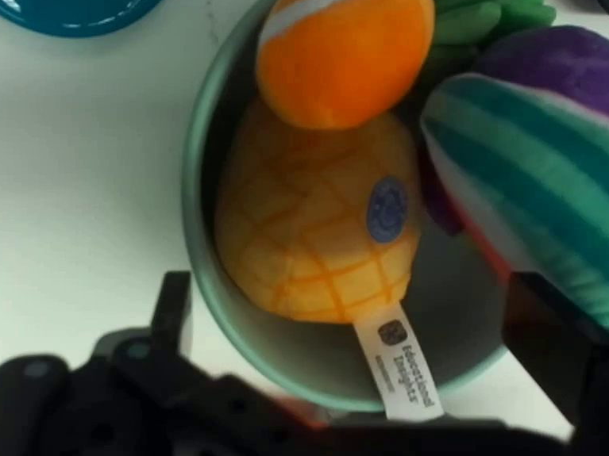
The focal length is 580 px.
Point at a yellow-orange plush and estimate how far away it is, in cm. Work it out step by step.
Position in the image: (345, 35)
Edges: (260, 41), (430, 41)
Span in pixels = 430 − 260 = 170 px
True span ≈ 5.0 cm
Distance = focal length × true span ÷ span in pixels = 580 × 5.0 ÷ 170 = 17.1 cm
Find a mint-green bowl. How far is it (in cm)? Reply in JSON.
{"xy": [306, 354], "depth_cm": 20.8}
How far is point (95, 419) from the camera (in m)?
0.112
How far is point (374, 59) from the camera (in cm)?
16.2
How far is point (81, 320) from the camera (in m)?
0.258
